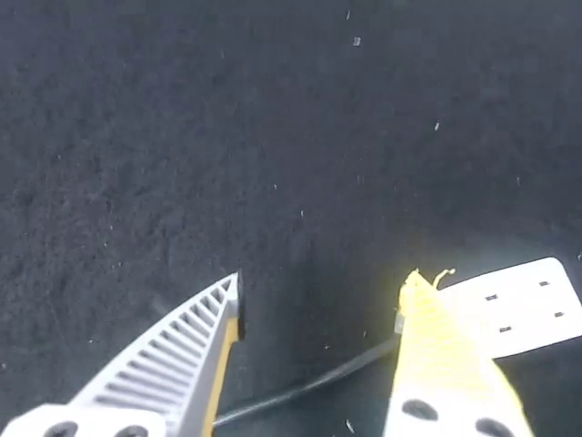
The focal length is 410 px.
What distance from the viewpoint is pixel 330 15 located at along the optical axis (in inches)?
9.25

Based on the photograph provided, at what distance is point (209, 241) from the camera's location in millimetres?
180

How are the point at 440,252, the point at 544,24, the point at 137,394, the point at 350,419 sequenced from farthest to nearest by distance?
the point at 544,24, the point at 440,252, the point at 350,419, the point at 137,394

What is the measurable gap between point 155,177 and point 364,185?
97mm

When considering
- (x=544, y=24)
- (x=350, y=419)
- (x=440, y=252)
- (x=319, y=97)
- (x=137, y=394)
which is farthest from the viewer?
(x=544, y=24)

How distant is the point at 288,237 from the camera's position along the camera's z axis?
18.2 centimetres

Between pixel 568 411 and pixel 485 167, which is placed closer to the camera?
pixel 568 411

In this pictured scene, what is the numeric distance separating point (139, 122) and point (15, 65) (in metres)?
0.078

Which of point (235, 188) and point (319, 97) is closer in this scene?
point (235, 188)

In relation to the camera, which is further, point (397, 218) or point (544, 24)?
point (544, 24)

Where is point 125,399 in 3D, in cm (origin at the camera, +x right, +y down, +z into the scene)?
(-2.8, 3.4, 7.7)

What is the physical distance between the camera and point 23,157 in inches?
7.64

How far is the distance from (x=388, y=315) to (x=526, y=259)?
69mm

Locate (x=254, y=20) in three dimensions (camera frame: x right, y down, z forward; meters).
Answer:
(-0.015, -0.107, 0.230)

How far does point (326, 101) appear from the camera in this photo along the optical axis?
211mm

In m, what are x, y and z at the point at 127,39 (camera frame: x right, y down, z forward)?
(-0.082, -0.093, 0.223)

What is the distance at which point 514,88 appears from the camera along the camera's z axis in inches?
8.69

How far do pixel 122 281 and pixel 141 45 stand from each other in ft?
0.419

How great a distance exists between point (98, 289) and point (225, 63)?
0.421ft

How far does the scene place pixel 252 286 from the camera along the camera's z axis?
6.84 inches

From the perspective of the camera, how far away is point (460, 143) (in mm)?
205

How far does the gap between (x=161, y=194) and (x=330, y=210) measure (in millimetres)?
77

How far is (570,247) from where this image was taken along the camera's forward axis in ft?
0.612
